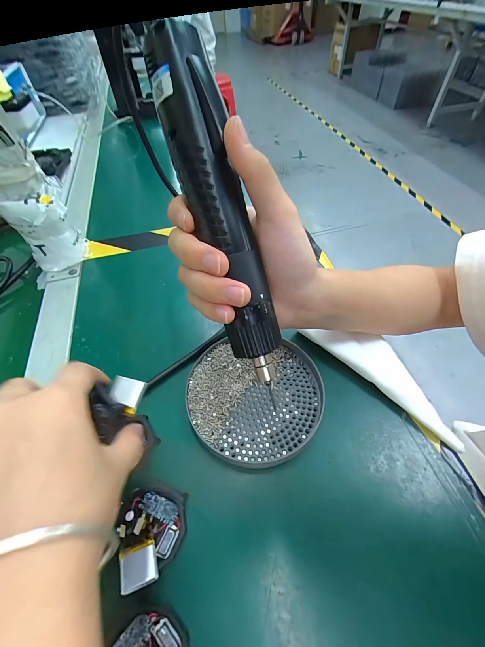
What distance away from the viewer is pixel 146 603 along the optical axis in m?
0.171

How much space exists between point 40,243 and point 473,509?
484mm

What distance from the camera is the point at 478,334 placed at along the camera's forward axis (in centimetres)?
28.5

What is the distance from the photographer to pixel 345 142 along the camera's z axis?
2.223m

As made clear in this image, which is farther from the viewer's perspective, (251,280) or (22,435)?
(251,280)

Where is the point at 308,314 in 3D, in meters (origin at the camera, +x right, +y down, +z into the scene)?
(0.047, -0.006, 0.202)

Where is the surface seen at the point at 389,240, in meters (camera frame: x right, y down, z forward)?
(0.859, -0.485, 1.657)

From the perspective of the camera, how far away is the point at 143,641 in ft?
0.523

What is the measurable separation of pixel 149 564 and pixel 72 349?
20.3cm

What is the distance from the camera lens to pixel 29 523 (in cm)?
9.6

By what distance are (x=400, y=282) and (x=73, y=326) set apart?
33.6 centimetres

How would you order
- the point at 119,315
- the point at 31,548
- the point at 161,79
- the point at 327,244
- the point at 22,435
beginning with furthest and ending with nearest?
1. the point at 327,244
2. the point at 119,315
3. the point at 161,79
4. the point at 22,435
5. the point at 31,548

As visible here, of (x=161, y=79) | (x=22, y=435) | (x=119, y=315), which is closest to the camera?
(x=22, y=435)

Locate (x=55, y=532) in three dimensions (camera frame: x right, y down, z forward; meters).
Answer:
(-0.064, 0.072, 0.098)

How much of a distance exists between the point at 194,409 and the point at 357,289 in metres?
0.165

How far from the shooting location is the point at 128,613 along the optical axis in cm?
16.6

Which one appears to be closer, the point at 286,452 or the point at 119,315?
the point at 286,452

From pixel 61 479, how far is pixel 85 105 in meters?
0.966

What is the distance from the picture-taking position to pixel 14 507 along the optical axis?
9.9cm

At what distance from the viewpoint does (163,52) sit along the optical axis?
16.6cm

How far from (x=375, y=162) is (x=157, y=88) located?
236.7 centimetres

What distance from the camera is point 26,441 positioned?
119 mm

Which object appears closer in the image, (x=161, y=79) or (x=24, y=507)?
(x=24, y=507)
